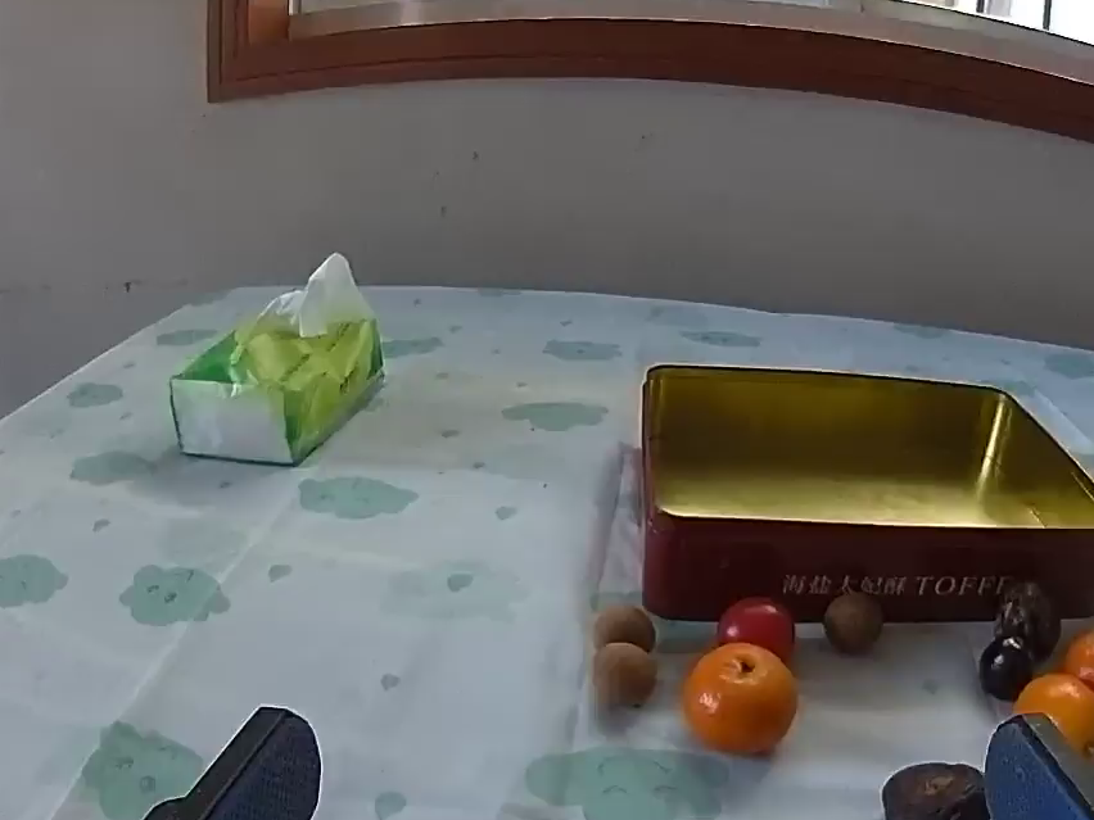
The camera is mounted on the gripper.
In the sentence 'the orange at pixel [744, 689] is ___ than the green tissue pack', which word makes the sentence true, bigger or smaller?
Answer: smaller
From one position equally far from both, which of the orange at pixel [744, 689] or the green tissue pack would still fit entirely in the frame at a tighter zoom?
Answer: the orange
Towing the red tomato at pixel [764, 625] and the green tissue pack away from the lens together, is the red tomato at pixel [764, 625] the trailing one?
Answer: yes
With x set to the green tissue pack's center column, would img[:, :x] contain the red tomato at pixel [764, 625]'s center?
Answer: no
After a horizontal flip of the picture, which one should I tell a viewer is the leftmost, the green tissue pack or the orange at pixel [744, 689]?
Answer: the orange
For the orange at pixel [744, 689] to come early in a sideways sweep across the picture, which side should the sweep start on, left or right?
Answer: right
